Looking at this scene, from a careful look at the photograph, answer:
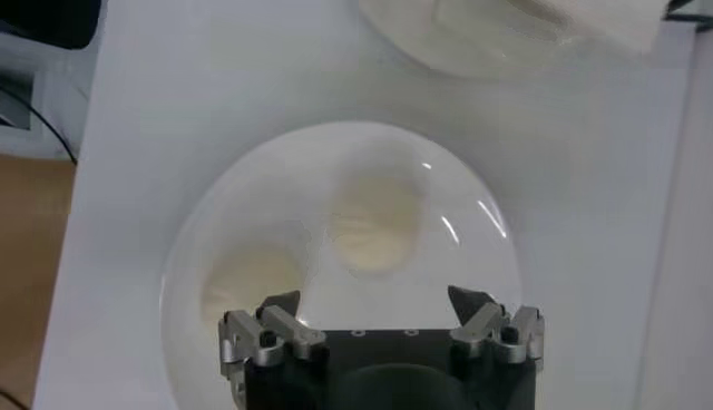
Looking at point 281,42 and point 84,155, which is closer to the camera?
point 84,155

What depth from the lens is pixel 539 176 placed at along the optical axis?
0.376 m

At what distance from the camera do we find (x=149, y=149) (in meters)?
0.284

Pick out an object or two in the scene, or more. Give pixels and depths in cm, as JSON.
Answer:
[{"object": "plate", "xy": [474, 262], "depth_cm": 34.5}]

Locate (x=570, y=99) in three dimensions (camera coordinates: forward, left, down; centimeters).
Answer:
(38.3, -22.3, -11.8)

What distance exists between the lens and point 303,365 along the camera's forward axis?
0.144m

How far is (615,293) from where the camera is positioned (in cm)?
40.6

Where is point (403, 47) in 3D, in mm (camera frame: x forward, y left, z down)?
(324, -39, -145)

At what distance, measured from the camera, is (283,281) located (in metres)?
0.309

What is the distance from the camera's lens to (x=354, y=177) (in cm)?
31.4

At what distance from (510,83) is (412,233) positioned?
0.182 metres

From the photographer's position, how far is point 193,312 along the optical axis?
28.7cm

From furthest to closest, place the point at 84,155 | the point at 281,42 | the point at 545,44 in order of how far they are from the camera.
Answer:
the point at 545,44 → the point at 281,42 → the point at 84,155

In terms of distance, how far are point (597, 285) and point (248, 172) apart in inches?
15.08

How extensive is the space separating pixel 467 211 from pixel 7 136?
0.892 meters

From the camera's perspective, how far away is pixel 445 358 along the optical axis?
14.8 cm

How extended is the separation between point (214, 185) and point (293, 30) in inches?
5.82

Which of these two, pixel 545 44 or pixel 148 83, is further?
pixel 545 44
